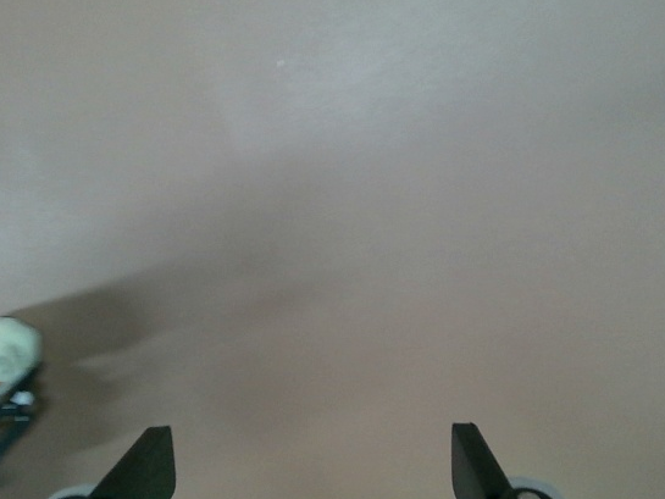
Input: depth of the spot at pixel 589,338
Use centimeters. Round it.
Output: ~60 cm
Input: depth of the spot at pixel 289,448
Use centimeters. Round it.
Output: ~62 cm
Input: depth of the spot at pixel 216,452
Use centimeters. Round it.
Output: ~61 cm
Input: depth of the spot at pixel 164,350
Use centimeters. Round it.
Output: ~57 cm
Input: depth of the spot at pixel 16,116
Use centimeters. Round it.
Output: ~50 cm
